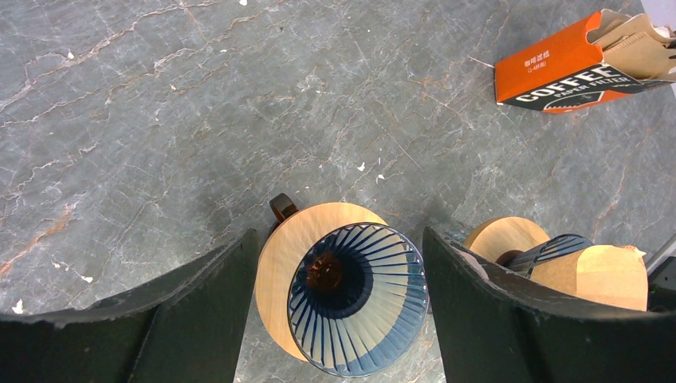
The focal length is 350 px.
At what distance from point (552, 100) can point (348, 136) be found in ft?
0.881

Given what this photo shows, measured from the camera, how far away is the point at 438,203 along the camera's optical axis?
16.04 inches

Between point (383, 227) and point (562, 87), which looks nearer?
point (383, 227)

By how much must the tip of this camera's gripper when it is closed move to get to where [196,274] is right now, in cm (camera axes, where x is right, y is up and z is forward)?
(-3.8, -0.4, -5.6)

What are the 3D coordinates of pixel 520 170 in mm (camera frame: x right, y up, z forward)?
(237, 30, 458)

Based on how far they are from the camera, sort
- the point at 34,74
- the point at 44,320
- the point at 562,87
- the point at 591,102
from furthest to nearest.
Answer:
the point at 591,102
the point at 562,87
the point at 34,74
the point at 44,320

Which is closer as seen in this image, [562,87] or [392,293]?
[392,293]

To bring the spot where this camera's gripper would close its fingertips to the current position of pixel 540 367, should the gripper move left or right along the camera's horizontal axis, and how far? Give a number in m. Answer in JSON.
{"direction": "right", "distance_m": 0.037}

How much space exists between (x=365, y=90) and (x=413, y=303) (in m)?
0.237

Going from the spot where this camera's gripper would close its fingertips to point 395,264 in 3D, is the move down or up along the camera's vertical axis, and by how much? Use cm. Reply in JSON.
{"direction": "down", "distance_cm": 3.3}

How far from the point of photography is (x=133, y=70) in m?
0.301

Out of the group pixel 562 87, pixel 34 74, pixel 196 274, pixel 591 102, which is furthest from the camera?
pixel 591 102

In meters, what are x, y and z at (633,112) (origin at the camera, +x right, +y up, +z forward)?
(0.470, 0.129, 0.553)

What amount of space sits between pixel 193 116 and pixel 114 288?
163mm

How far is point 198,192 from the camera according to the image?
0.315 metres

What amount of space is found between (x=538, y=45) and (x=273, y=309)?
40.6 cm

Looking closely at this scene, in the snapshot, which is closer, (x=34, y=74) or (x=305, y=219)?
(x=305, y=219)

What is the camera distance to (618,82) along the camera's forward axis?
1.216ft

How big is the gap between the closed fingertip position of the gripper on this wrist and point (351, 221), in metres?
0.114

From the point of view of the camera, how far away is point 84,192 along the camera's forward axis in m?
0.284

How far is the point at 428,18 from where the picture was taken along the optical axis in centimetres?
41.7

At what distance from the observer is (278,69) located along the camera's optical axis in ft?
1.140

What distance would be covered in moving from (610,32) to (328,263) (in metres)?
0.350

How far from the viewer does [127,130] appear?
297 mm

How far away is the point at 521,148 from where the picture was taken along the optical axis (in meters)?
0.460

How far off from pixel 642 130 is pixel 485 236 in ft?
1.551

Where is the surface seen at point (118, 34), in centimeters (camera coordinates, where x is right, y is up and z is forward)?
(-19.7, 13.8, 29.8)
